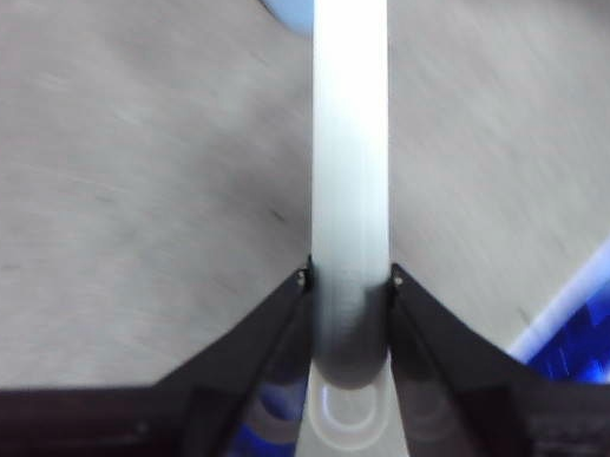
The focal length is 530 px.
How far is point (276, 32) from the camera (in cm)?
39.0
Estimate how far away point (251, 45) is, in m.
0.389
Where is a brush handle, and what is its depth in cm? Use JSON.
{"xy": [349, 128], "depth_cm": 11.5}
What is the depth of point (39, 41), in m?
0.415
